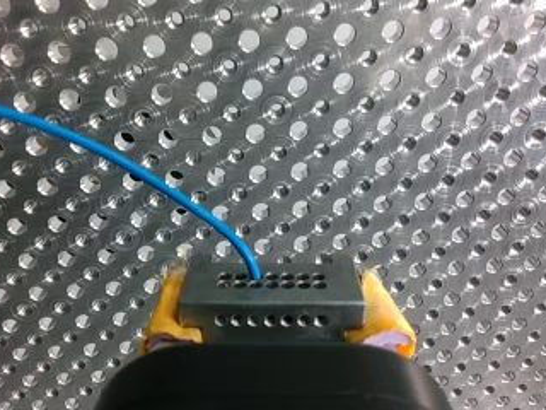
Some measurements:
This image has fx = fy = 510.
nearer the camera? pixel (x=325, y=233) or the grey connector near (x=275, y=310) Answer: the grey connector near (x=275, y=310)
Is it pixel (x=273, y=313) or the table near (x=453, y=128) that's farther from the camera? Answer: the table near (x=453, y=128)
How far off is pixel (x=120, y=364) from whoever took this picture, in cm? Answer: approximately 29.1 cm
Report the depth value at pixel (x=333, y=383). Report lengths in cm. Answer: approximately 7.6 cm
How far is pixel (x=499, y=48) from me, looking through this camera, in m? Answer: approximately 0.223 m
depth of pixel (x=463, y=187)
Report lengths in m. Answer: approximately 0.251 m
